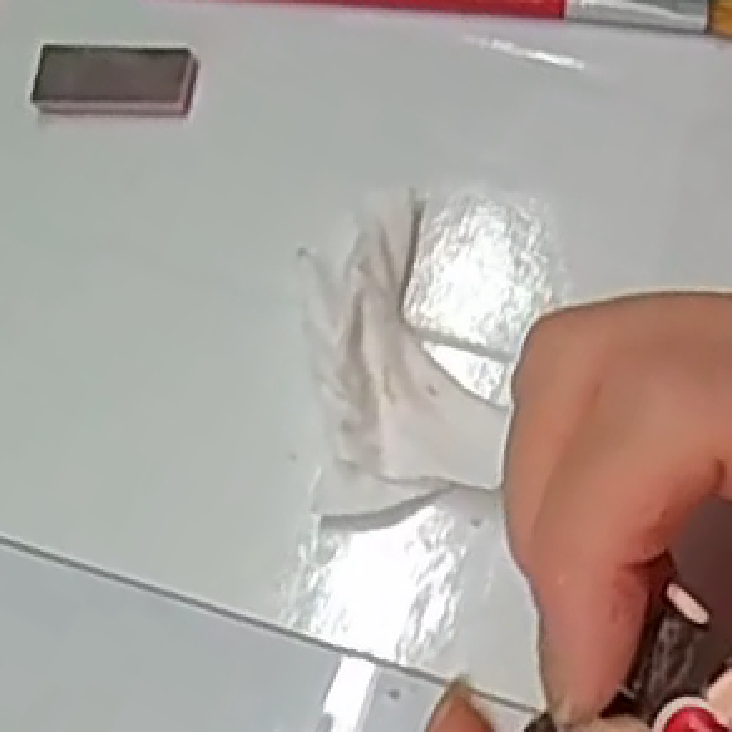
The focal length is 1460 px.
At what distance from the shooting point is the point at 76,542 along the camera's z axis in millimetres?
287

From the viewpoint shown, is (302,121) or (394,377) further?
(302,121)

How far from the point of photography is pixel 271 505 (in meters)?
0.285

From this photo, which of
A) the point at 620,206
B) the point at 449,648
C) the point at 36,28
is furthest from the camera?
the point at 36,28

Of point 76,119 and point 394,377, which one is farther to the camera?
point 76,119

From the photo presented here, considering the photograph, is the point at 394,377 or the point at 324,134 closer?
the point at 394,377

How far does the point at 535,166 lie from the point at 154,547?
109 mm

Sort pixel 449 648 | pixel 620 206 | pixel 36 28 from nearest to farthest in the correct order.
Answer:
1. pixel 449 648
2. pixel 620 206
3. pixel 36 28

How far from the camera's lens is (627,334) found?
7.95 inches

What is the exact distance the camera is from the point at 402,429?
0.920 ft

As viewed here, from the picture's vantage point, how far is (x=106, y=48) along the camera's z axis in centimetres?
32.3

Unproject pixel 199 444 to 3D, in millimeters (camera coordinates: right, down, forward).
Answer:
(-32, 15, 291)

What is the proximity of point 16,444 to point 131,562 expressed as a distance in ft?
0.113

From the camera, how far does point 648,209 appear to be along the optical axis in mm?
302

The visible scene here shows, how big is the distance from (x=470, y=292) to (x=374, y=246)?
2.3 centimetres

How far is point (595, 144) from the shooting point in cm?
30.6

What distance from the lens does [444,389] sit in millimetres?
284

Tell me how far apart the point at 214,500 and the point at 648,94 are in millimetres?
125

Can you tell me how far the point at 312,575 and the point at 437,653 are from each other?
1.07 inches

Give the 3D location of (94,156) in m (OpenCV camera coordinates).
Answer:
(-0.059, -0.045, 0.317)

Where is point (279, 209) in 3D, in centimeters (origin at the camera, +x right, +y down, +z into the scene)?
(-1.8, -3.3, 30.9)

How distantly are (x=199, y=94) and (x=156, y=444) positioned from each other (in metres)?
0.079

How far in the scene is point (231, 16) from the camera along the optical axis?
32.4 cm
